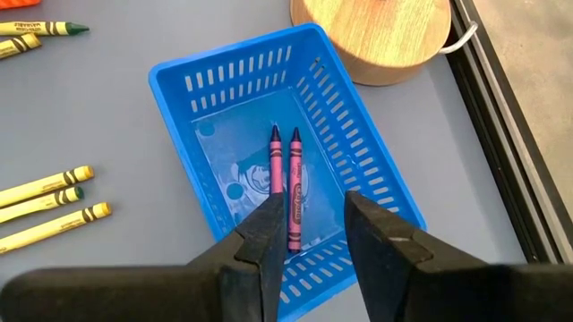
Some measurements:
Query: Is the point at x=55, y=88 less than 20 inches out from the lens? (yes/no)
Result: yes
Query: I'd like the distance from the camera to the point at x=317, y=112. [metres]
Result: It's 0.221 metres away.
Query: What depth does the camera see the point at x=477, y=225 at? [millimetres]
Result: Roughly 245 millimetres from the viewpoint.
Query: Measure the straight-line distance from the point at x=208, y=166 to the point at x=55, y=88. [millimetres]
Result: About 118 millimetres.
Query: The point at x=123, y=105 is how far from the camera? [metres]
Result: The depth is 0.207 metres.
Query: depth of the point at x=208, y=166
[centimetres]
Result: That's 20.5 centimetres.
